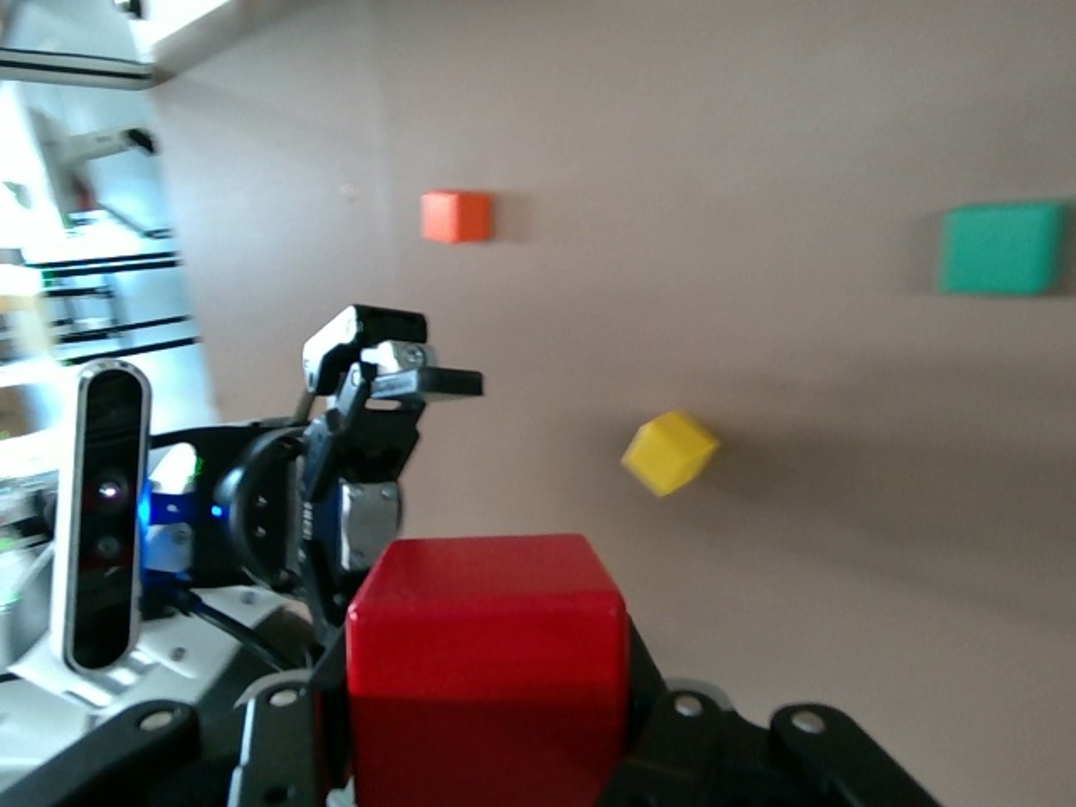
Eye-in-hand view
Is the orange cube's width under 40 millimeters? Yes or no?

No

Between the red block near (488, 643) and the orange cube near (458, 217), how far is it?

Around 627 millimeters

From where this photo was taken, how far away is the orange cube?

Around 688 millimeters

